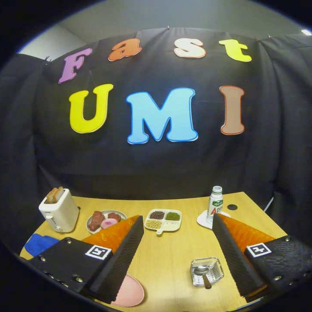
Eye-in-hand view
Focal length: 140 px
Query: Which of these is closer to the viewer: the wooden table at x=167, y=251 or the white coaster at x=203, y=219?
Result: Should be the wooden table.
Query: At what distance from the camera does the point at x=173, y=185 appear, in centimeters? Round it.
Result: The camera is 68 centimeters from the point at x=173, y=185.
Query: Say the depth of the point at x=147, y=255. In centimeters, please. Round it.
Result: 36 centimeters or so.
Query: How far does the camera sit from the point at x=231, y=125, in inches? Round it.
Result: 23 inches.
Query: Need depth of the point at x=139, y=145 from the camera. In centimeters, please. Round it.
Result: Roughly 63 centimeters from the viewpoint.
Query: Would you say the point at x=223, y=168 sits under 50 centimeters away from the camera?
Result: No.
